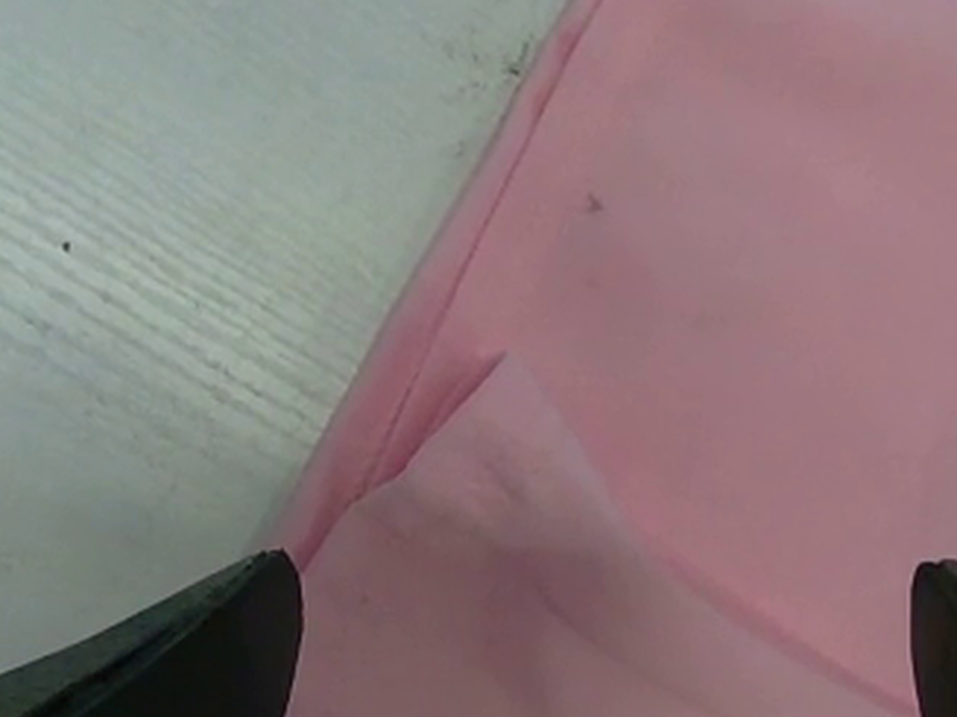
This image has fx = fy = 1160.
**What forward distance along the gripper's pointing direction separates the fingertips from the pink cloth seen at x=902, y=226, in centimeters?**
14 cm.

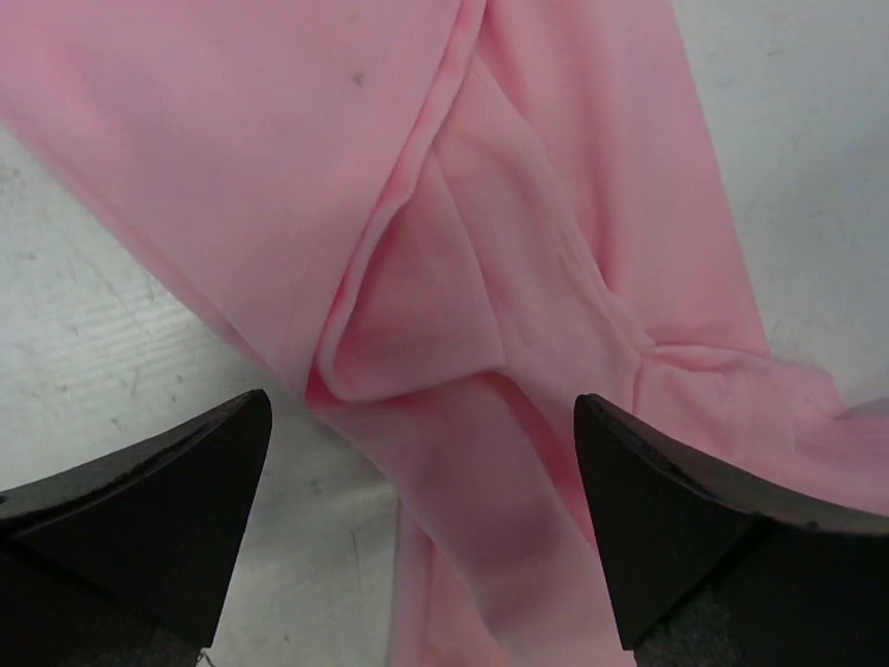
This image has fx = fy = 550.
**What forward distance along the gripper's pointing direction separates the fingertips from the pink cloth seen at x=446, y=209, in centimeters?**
4 cm.

